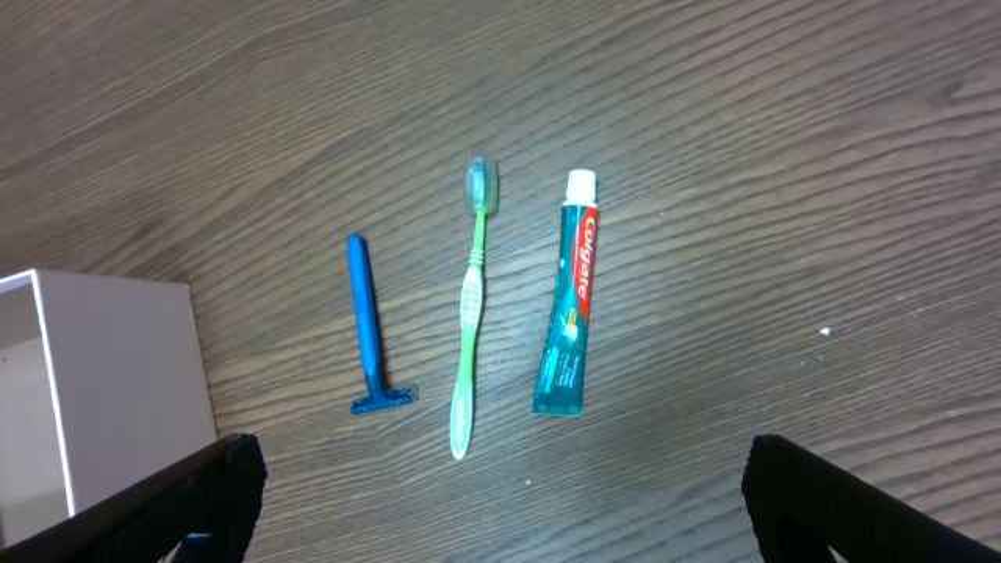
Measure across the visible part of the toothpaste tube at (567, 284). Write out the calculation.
True size ≈ 14.5 cm
Edges: (557, 415), (576, 170)
Apparent size = √((576 − 557)² + (415 − 170)²) = 246 px
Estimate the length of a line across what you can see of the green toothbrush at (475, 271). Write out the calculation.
True size ≈ 18.3 cm
Edges: (464, 454), (483, 159)
Apparent size = √((483 − 464)² + (454 − 159)²) = 296 px
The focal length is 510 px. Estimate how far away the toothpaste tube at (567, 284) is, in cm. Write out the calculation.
Distance from the camera = focal length × true size ÷ apparent size = 510 × 14.5 ÷ 246 = 30.1 cm
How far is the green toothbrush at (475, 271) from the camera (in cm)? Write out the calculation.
Distance from the camera = focal length × true size ÷ apparent size = 510 × 18.3 ÷ 296 = 31.5 cm
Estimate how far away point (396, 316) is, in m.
0.334
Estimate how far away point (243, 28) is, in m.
0.377
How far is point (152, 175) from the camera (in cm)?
37.8
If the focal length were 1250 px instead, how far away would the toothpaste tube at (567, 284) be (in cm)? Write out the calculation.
Distance from the camera = focal length × true size ÷ apparent size = 1250 × 14.5 ÷ 246 = 73.7 cm
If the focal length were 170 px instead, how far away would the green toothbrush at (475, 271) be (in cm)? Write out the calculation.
Distance from the camera = focal length × true size ÷ apparent size = 170 × 18.3 ÷ 296 = 10.5 cm
